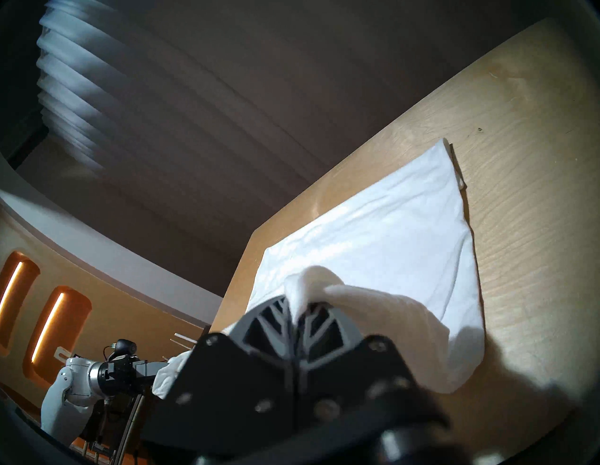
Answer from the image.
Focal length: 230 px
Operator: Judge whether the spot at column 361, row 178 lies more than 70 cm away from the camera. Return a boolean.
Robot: False
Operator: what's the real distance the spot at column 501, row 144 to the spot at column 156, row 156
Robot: Roughly 185.2 cm in a straight line.
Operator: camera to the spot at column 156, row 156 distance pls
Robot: It's 152.0 cm away.
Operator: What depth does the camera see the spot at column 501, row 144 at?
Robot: The spot at column 501, row 144 sits about 21.9 cm away.
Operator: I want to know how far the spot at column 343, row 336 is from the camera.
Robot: 8.1 cm from the camera.
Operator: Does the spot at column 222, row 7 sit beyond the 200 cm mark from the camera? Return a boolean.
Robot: False
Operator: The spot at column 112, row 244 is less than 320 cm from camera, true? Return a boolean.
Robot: True
